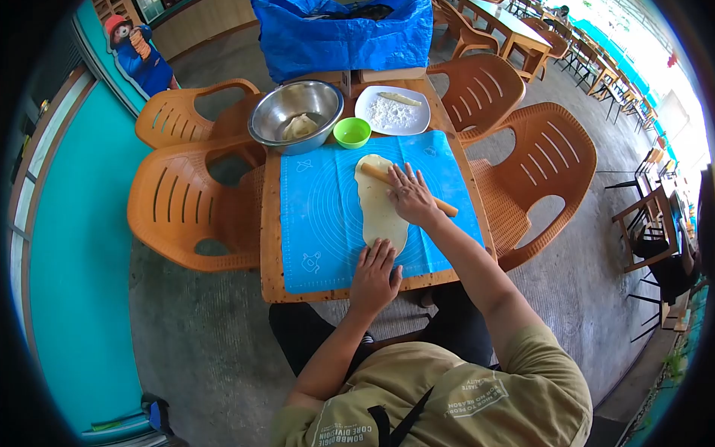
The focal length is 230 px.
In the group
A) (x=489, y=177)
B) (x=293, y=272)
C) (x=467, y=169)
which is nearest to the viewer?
(x=293, y=272)

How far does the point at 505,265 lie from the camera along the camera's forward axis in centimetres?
73.7

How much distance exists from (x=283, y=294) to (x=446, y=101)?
3.804 ft

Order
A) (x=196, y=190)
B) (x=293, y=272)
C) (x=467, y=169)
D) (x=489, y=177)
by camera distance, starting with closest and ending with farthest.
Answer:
(x=293, y=272)
(x=467, y=169)
(x=196, y=190)
(x=489, y=177)

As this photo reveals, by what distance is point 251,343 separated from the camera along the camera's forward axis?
1.012 metres

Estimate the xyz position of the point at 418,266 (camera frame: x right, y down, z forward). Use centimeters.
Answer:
(14.1, 10.0, 51.8)

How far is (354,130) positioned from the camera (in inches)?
24.51

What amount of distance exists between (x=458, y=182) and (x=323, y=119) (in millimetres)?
427

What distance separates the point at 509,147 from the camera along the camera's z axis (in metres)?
1.347

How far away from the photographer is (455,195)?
57.0 cm

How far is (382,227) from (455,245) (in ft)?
0.629

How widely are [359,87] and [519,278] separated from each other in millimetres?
1250

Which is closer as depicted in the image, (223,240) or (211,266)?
(211,266)

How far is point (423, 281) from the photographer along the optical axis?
0.506 m

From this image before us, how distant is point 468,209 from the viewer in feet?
1.819

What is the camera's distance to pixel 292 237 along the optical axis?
1.809ft

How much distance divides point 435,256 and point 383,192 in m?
0.203

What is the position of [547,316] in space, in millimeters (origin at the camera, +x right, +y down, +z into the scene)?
(1157, 571, 969)

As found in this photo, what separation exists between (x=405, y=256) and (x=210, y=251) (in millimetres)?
1193

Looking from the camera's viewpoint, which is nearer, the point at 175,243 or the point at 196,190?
the point at 175,243

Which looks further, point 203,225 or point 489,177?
point 489,177

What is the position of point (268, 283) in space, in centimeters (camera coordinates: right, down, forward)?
(-21.3, 14.3, 51.7)

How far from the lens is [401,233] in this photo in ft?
1.774
